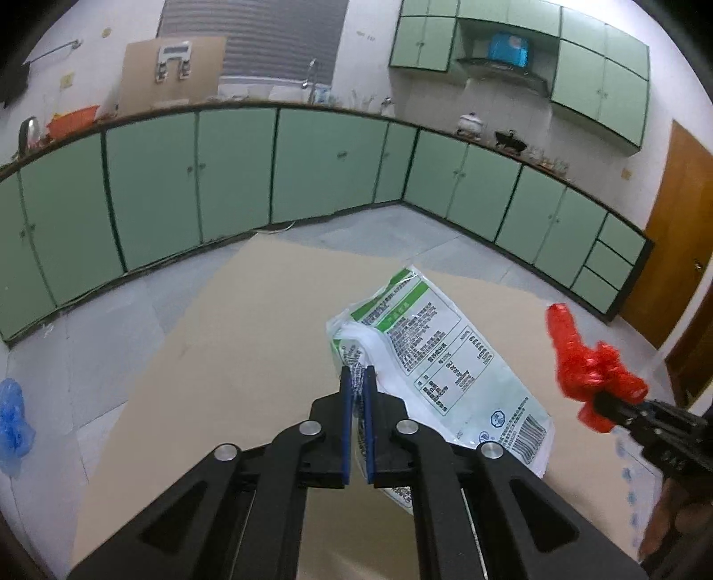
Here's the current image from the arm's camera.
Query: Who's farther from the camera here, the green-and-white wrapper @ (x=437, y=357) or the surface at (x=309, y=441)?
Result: the green-and-white wrapper @ (x=437, y=357)
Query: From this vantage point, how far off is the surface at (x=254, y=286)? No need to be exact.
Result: 33cm
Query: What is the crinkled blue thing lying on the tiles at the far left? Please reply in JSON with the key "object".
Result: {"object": "crumpled blue plastic bag"}
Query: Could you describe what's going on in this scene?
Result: A black two-jawed gripper is holding a printed plastic package above a large beige sheet on a tiled kitchen floor. On the right, another gripper, with a hand beside it, holds a crumpled red plastic item. Pale green cabinets with a dark-edged counter run along the back of the room.
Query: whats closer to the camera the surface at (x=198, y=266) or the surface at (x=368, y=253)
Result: the surface at (x=198, y=266)
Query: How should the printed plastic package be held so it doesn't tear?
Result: Pinch gently, without squeezing hard
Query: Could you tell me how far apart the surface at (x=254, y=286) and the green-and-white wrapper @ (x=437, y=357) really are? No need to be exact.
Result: 26cm
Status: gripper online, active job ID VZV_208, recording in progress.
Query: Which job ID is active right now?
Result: VZV_208
